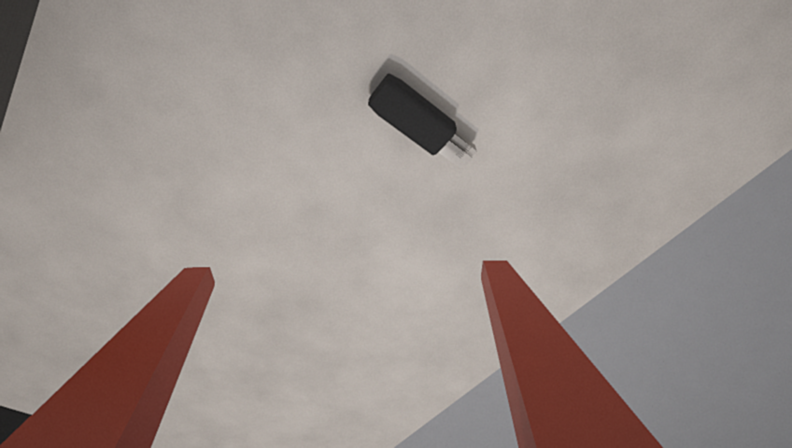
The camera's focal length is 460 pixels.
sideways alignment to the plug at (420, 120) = right: 2 cm
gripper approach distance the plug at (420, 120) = 12 cm
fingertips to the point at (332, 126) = 13 cm
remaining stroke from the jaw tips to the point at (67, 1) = 13 cm
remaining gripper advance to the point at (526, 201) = 13 cm
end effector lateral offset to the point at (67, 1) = left: 12 cm
